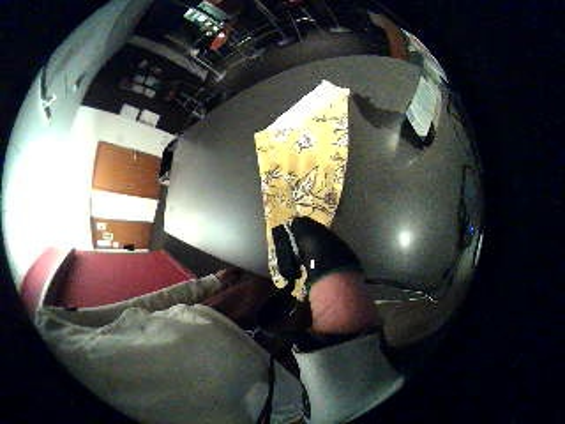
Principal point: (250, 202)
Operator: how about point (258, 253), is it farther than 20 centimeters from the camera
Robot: yes
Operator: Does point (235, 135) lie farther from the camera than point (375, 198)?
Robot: yes
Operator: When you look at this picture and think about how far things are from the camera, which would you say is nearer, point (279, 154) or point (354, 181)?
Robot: point (354, 181)
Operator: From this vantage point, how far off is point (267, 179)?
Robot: 32.2 centimeters
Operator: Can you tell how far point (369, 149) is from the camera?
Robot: 20.8 centimeters
